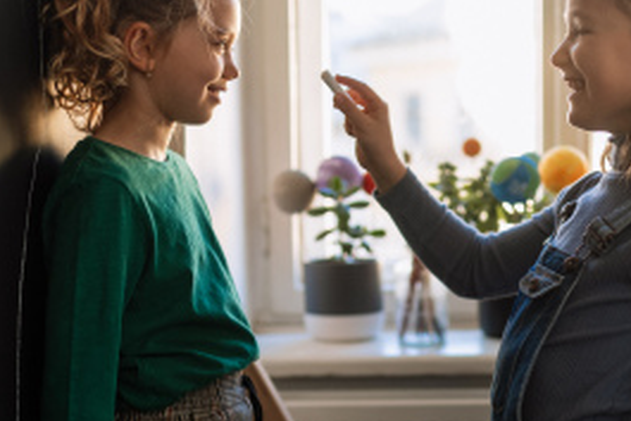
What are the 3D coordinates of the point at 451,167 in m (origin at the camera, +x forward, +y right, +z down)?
(1.77, 0.21, -0.07)

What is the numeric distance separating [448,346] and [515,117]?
0.44 meters

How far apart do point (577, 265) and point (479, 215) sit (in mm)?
684

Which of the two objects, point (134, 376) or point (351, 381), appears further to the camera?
point (351, 381)

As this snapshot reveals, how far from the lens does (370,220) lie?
198 cm

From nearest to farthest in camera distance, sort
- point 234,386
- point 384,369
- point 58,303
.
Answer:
point 58,303 → point 234,386 → point 384,369

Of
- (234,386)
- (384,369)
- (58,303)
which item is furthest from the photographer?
(384,369)

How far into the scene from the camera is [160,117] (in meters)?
1.10

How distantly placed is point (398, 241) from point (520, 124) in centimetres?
29

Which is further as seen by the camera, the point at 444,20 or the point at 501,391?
the point at 444,20

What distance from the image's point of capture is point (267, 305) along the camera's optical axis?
1.99 m

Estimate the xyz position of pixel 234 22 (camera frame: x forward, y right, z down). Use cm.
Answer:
(114, -8, -18)

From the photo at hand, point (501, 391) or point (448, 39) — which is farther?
point (448, 39)

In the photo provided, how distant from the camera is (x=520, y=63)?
1945mm

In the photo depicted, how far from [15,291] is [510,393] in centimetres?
47

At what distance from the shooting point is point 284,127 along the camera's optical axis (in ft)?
6.41

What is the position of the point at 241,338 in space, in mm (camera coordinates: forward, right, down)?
(1134, -73, 129)

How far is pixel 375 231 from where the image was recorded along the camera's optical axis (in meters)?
1.79

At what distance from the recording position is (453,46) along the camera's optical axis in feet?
6.45

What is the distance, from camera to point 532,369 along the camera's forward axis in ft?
3.50

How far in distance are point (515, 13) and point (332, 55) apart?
0.32 metres

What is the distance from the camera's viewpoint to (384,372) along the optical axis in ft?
5.59

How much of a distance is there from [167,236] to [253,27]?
97 cm
